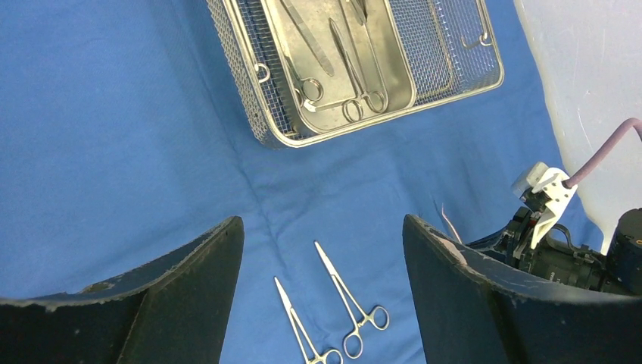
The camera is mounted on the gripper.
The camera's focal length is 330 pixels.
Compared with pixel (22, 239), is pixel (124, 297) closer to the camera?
yes
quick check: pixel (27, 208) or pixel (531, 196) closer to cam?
pixel (27, 208)
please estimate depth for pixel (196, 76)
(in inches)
12.5
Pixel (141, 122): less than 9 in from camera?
no
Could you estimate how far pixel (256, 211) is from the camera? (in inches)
13.2
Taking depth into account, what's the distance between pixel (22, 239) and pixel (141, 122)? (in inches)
5.0
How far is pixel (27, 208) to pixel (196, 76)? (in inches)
6.9
